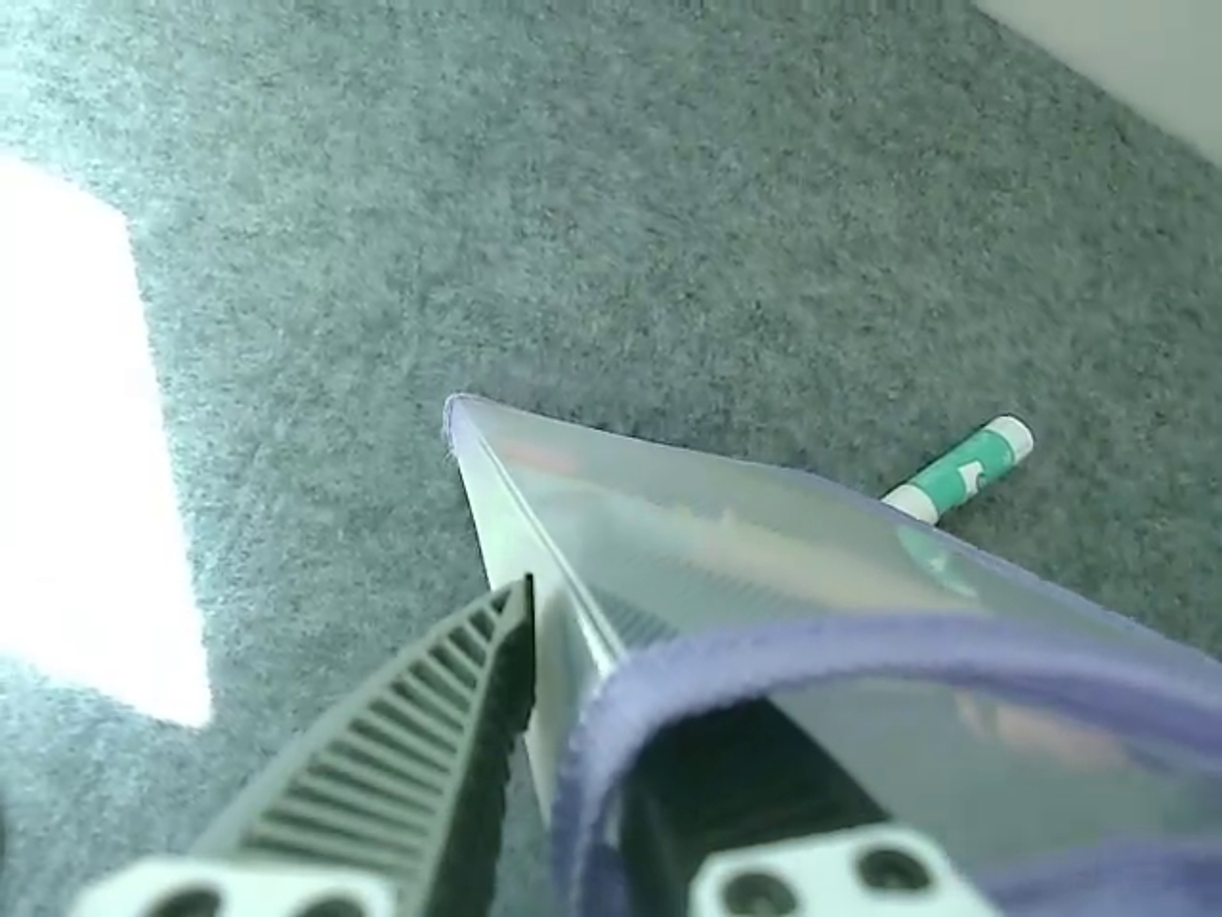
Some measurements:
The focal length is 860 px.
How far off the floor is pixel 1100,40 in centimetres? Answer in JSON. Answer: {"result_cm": 1.8}
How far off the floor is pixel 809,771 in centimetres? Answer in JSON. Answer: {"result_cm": 21.2}
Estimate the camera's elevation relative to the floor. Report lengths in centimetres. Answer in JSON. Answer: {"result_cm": 29.7}
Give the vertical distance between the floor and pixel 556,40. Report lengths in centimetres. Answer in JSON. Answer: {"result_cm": 0.0}
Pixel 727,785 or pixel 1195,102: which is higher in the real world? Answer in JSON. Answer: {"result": "pixel 727,785"}
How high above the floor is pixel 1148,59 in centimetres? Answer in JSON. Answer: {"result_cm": 2.4}
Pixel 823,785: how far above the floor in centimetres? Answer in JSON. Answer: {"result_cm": 21.4}
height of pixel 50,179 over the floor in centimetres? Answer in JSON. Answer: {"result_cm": 0.0}
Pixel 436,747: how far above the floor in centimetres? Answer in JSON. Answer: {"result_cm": 19.7}
